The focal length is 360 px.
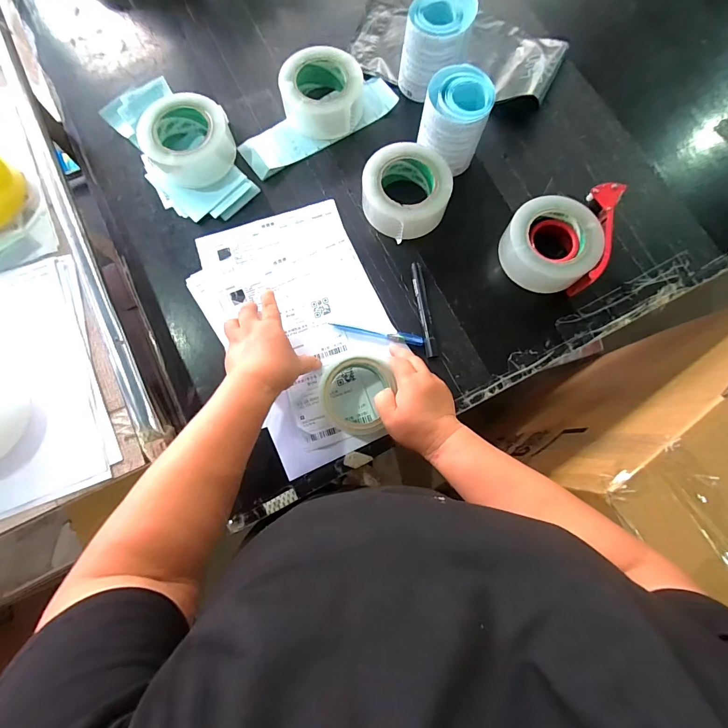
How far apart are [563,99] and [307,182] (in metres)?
0.458

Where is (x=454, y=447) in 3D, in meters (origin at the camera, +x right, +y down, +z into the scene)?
(0.099, 0.092, 0.397)

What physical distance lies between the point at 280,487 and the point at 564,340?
0.442 meters

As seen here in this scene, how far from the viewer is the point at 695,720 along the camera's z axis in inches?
5.75

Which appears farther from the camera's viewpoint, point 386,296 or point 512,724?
point 386,296

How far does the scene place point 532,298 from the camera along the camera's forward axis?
0.525 metres

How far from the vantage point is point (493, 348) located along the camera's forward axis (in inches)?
20.29

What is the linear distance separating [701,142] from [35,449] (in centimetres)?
108.8

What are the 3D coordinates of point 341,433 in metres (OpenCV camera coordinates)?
(-0.029, 0.092, 0.475)

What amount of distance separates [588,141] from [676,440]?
47.9 cm

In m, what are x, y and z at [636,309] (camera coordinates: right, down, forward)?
(0.403, -0.080, 0.534)

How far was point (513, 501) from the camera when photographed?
1.140 feet

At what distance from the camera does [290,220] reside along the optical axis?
1.772 feet

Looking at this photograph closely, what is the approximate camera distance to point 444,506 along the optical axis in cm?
26.1

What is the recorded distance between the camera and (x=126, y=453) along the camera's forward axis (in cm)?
43.8

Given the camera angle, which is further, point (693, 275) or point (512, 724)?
point (693, 275)

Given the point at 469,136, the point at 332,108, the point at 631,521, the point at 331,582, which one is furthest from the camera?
the point at 332,108

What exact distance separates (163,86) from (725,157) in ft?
2.984

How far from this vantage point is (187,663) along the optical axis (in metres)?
0.153

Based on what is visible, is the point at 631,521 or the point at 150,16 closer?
the point at 631,521

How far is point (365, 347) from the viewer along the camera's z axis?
1.643 ft

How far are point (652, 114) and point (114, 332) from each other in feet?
3.038

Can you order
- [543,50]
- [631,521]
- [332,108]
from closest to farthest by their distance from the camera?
[631,521] < [332,108] < [543,50]
